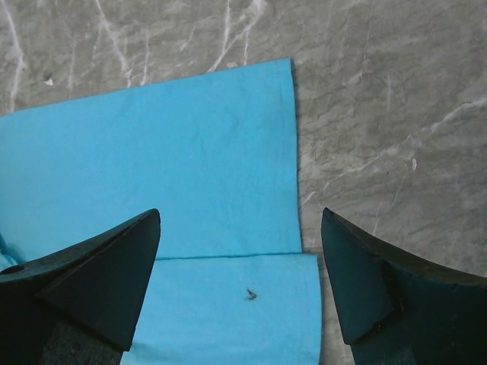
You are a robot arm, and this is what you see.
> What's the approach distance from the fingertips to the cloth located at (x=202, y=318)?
About 0.7cm
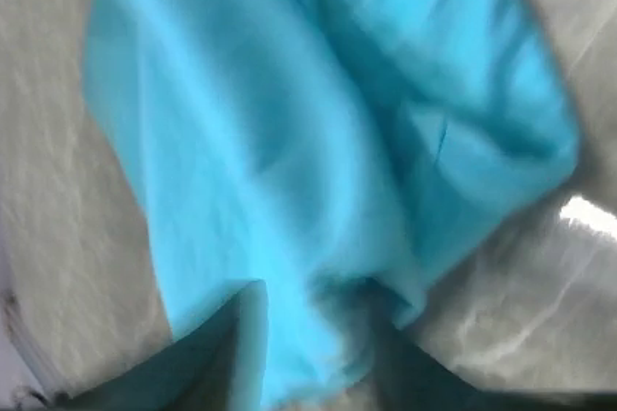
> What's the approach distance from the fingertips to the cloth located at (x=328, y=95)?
About 6.8cm
